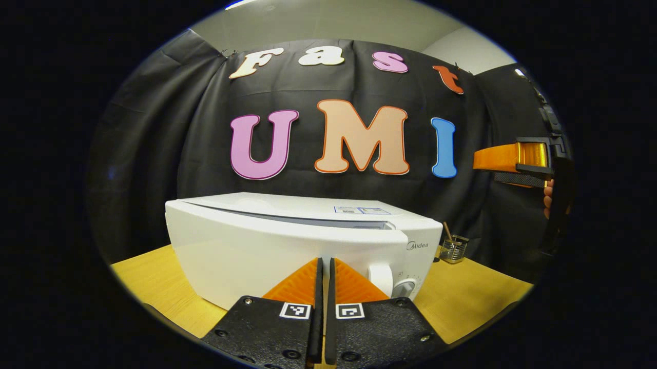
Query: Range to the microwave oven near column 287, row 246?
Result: ~136mm
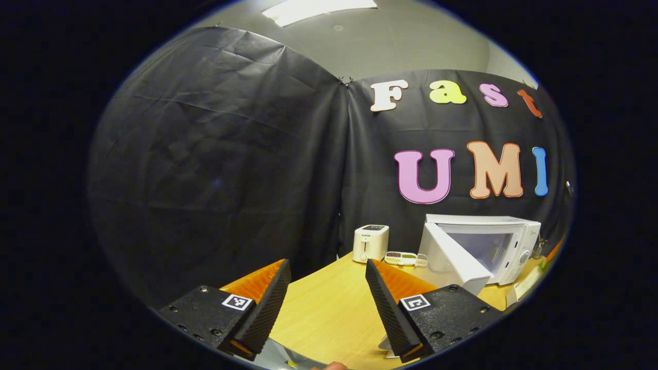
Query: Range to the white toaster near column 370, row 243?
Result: ~580mm
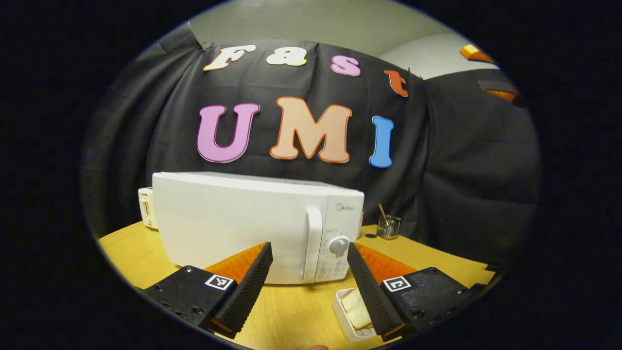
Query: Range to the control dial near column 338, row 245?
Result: ~248mm
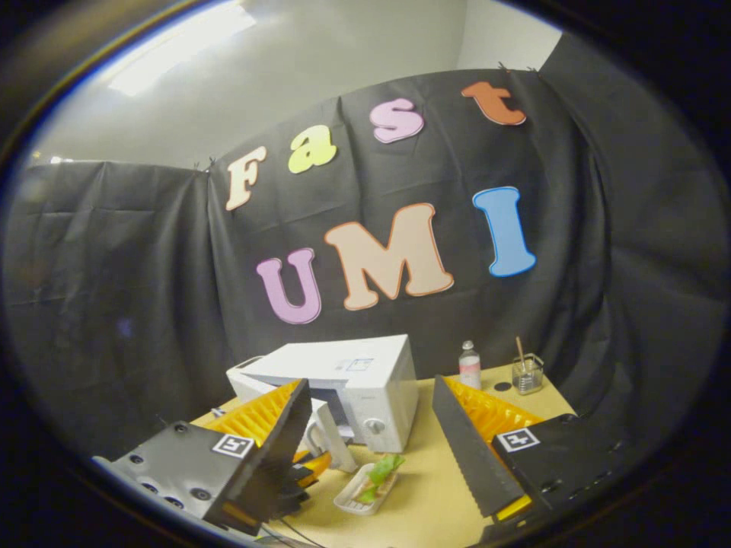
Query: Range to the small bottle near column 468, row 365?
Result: ~570mm
